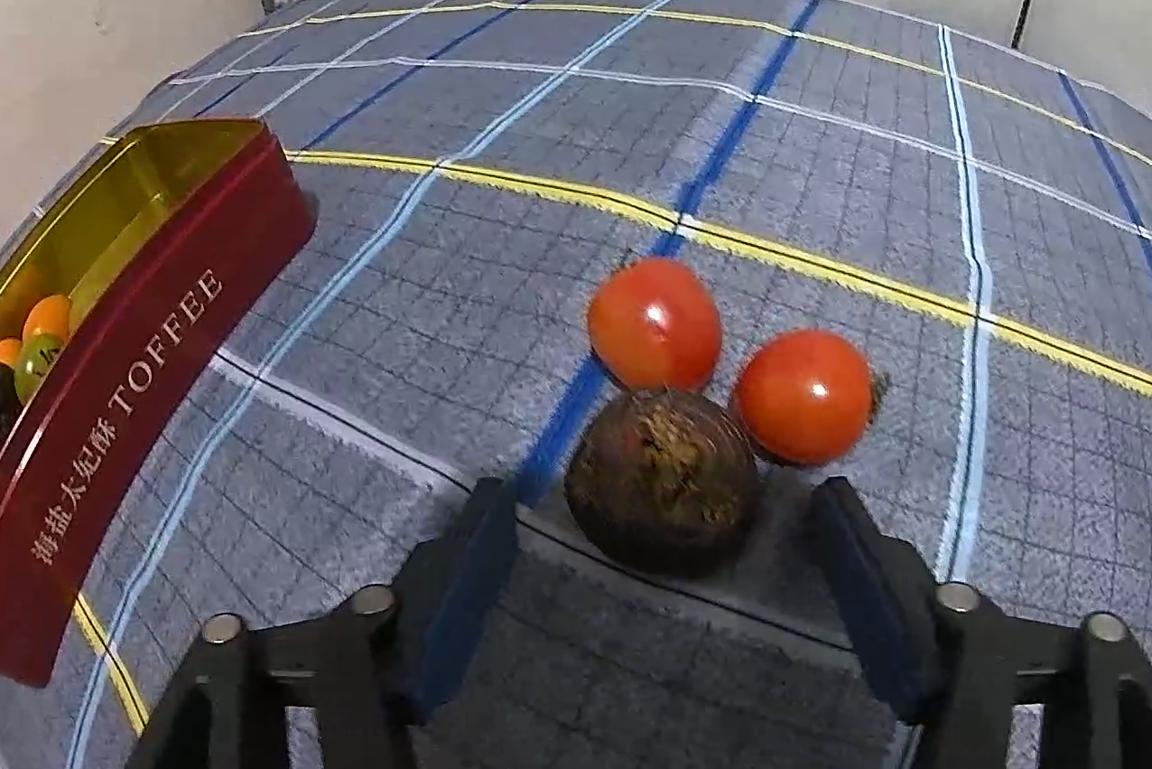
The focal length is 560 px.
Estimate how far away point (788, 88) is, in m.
0.252
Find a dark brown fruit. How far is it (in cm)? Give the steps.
Location: (662, 482)
Edge pixels: (579, 445), (753, 518)
Apparent size = sqrt((753 - 579)^2 + (518 - 445)^2) = 189 px
True size ≈ 3.8 cm
Distance = focal length * true size / apparent size = 560 * 3.8 / 189 = 11.3 cm
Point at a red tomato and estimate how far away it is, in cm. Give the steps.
Location: (652, 320)
Edge pixels: (587, 323), (720, 323)
Apparent size = 720 - 587 = 133 px
True size ≈ 3.1 cm
Distance = focal length * true size / apparent size = 560 * 3.1 / 133 = 13.1 cm
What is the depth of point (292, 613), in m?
0.099
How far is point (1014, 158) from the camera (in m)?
0.222
